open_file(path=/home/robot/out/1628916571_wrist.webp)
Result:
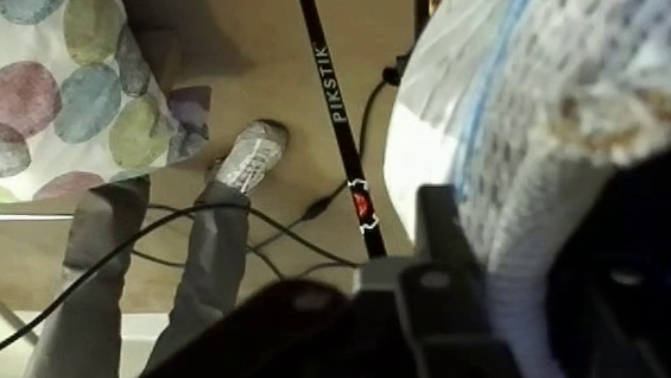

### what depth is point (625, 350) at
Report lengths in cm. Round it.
11 centimetres.

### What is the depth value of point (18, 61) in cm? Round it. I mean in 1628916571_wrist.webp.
127 centimetres.

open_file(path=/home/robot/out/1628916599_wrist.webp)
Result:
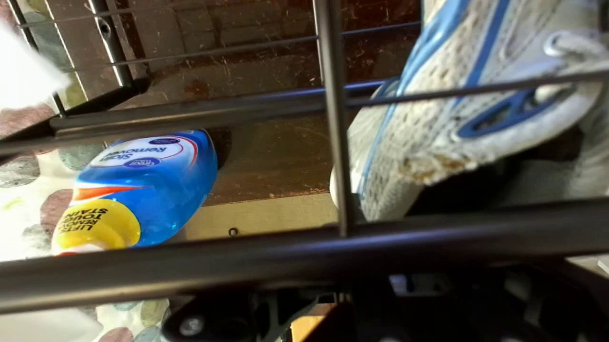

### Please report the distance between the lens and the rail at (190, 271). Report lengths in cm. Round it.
9 centimetres.

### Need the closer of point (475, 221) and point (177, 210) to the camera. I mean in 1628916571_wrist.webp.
Point (475, 221).

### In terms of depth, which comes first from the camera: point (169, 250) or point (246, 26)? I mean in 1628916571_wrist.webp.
Point (246, 26).

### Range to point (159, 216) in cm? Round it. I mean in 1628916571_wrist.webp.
221 centimetres.

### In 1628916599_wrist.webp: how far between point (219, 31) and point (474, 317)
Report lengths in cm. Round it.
36 centimetres.

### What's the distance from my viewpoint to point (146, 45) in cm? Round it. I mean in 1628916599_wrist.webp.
36 centimetres.

